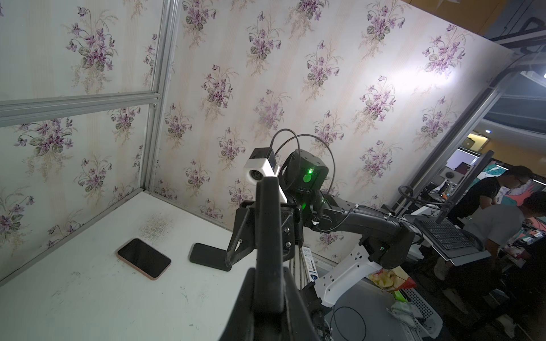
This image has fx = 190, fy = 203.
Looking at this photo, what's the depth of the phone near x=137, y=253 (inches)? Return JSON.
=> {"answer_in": 23.8}
